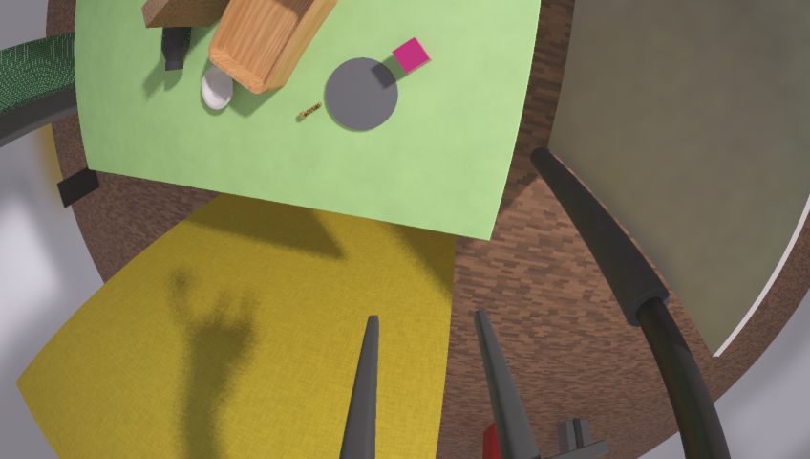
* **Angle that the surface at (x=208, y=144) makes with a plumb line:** 90°
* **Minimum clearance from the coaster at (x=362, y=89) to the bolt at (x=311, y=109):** 7 millimetres
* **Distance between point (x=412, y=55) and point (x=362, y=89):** 73 millimetres
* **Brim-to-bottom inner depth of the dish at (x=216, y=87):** 10 millimetres
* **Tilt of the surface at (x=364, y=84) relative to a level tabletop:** 0°
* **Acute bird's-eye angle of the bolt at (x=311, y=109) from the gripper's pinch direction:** 25°
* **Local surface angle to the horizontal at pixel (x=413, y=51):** 0°
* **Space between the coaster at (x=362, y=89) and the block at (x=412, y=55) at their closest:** 17 millimetres
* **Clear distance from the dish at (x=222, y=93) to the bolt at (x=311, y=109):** 108 millimetres
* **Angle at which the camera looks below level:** 59°
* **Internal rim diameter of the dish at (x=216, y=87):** 56 millimetres
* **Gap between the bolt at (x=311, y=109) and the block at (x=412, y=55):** 106 millimetres
